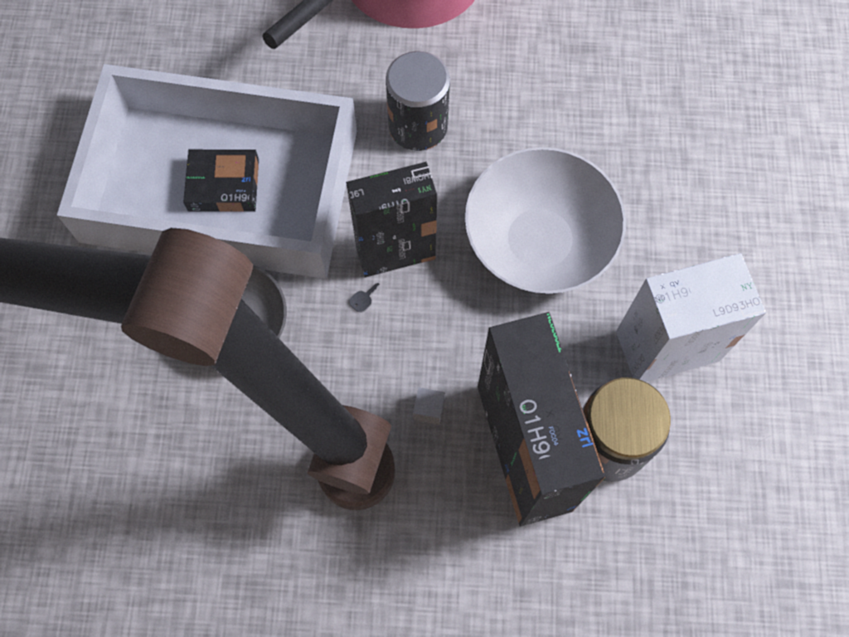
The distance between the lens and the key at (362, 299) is 1.151 m.
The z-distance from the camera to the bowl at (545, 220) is 1.185 m.
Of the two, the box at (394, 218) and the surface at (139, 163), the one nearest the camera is the box at (394, 218).
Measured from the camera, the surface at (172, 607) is 1.039 m away.
